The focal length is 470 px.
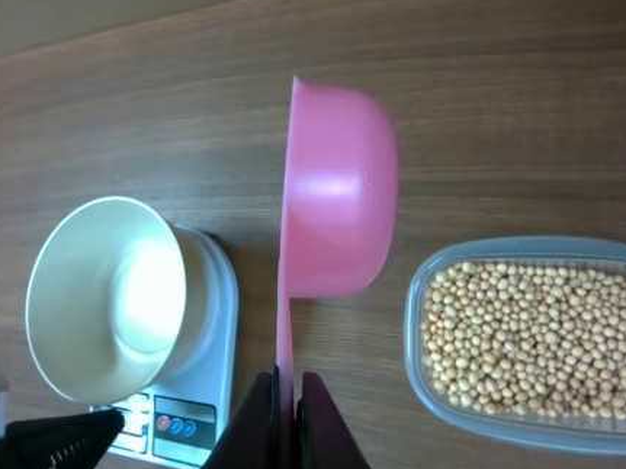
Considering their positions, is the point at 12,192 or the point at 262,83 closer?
the point at 262,83

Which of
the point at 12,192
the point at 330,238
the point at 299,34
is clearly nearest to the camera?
the point at 330,238

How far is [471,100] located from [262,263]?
23.2 centimetres

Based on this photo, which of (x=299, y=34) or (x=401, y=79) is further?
(x=299, y=34)

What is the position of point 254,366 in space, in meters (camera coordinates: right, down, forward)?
(-0.053, 0.119, 0.424)

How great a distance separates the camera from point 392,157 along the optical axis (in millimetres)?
133

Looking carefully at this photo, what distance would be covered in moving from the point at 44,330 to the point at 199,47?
33.6 cm

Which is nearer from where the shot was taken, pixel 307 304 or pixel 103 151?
pixel 307 304

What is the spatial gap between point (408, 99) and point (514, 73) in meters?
0.087

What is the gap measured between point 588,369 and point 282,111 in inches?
13.04

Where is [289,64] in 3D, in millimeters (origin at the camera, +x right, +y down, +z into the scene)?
(-24, -172, 472)

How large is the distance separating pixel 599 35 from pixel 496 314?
0.243 m

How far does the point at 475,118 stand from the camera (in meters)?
0.398

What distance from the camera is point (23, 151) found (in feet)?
1.942

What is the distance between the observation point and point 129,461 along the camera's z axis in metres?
0.449

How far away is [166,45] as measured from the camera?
537 millimetres

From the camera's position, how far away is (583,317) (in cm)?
31.0

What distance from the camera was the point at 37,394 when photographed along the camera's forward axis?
506 mm

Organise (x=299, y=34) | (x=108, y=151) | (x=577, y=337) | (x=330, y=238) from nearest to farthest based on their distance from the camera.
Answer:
(x=330, y=238)
(x=577, y=337)
(x=299, y=34)
(x=108, y=151)

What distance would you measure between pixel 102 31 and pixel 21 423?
47.5 centimetres

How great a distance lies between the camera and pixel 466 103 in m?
0.402

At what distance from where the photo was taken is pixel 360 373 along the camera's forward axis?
391 mm

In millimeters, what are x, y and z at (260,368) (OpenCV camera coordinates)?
(-47, 119, 422)
